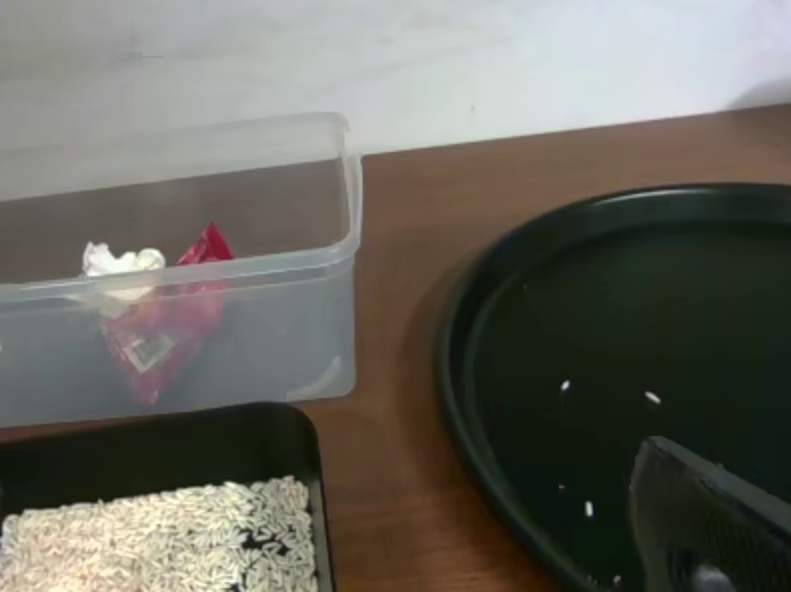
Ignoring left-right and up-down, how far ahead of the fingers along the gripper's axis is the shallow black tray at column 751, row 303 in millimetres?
245 mm along the approach axis.

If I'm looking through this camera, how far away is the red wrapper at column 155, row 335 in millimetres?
Maybe 310 mm.

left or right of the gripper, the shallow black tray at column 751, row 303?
Right, judging by the image.

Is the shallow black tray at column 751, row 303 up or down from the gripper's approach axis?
The gripper should go down.

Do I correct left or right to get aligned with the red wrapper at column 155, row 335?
Left, that's it.

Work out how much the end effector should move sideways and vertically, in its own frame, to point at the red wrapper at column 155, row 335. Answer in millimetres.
It's 78 mm left and 102 mm down in the gripper's frame.

